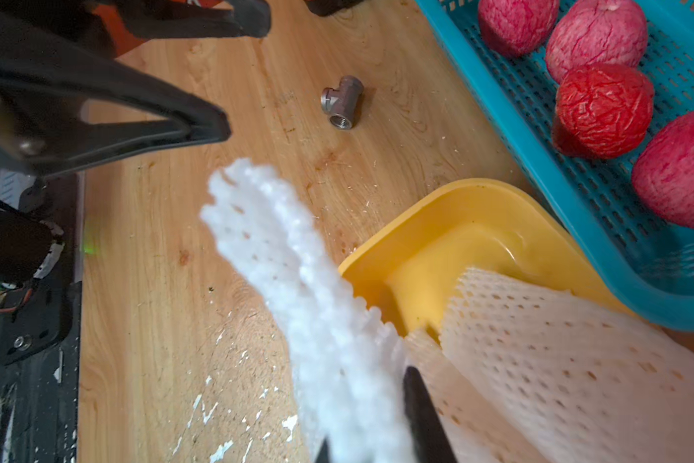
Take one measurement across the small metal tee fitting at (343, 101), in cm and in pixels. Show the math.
Real size ≈ 3.9 cm
Edges: (321, 95), (357, 105)
Apparent size = √((357 − 321)² + (105 − 95)²) = 37 px
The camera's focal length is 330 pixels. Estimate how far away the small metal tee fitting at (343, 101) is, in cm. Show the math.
Depth = focal length × real size / apparent size = 330 × 3.9 / 37 = 34.8 cm
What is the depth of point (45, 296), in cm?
34.5
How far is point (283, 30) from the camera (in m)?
0.44
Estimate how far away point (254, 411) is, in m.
0.27
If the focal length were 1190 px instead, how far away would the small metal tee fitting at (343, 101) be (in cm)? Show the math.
Depth = focal length × real size / apparent size = 1190 × 3.9 / 37 = 125.4 cm
